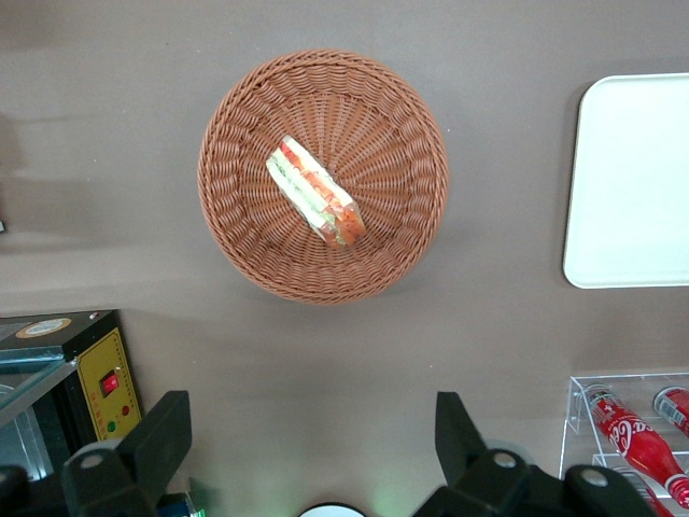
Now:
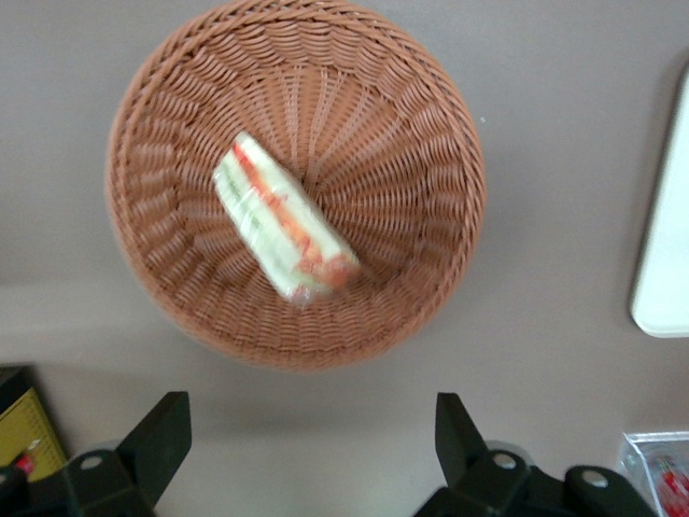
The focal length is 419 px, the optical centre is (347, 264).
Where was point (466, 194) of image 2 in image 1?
[436, 177]
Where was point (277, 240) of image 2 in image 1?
[312, 196]
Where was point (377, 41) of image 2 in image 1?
[376, 77]
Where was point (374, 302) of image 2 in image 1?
[373, 257]
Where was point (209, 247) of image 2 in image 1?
[257, 217]
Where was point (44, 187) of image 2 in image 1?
[147, 174]
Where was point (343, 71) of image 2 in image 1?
[355, 97]
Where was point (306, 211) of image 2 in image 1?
[330, 179]
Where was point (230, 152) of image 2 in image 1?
[278, 149]
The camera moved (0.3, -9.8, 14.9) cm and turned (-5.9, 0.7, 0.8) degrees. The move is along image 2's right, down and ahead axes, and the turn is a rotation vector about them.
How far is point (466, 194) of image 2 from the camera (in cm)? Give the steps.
Same point in image 1: (436, 177)
Lens distortion: small
Without the rotation = (436, 177) rotated by (5.9, -0.7, -0.8) degrees = (431, 130)
Parallax in y = 130 - 194 = -64 px
Pixels from centre = 130 - 264 = -134 px
Depth = (focal length · move down - pixels from centre · move ahead) / parallax = (419 · (-9.8) - (-134) · 14.9) / (-64) = (-4106.2 - (-1996.6)) / (-64) = -2109.6 / (-64) = 33.0 cm
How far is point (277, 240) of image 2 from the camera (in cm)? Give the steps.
Same point in image 1: (312, 196)
Lens distortion: small
Without the rotation = (312, 196) rotated by (5.9, -0.7, -0.8) degrees = (305, 151)
Parallax in y = 151 - 240 = -89 px
Pixels from centre = 151 - 264 = -113 px
Depth = (focal length · move down - pixels from centre · move ahead) / parallax = (419 · (-9.8) - (-113) · 14.9) / (-89) = (-4106.2 - (-1683.7)) / (-89) = -2422.5 / (-89) = 27.2 cm
